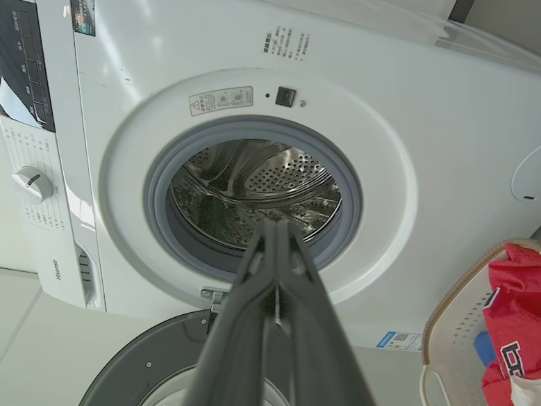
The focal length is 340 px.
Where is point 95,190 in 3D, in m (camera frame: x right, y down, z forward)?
(-0.255, -0.019, 0.500)

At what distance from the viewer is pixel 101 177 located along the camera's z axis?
0.49 m

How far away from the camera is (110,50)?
37.8cm

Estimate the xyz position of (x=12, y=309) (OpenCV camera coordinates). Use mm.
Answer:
(-846, 348, 1096)

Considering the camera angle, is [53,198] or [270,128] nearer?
[270,128]

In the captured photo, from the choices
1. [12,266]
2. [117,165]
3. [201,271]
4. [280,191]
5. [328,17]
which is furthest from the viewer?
[12,266]

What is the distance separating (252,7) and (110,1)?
0.472 ft

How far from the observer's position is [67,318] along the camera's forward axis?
3.621 feet

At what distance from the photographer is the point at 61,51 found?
0.38 m

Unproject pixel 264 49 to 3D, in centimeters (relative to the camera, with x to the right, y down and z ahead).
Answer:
(-0.7, -16.7, 37.6)

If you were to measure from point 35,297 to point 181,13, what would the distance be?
3.908ft

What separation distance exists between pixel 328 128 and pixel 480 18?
2.237 ft

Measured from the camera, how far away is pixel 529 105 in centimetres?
41.8

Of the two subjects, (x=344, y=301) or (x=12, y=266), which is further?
(x=12, y=266)

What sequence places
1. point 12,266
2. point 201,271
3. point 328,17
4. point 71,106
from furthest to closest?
1. point 12,266
2. point 201,271
3. point 71,106
4. point 328,17

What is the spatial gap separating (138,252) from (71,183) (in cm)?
16.3

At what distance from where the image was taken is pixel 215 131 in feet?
1.50

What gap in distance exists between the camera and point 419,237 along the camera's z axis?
1.799 feet

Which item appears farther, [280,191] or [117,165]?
[280,191]

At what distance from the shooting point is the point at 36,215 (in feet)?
1.79

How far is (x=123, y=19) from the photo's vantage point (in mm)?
358

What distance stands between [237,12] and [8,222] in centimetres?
125.1

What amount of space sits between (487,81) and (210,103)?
0.33 meters
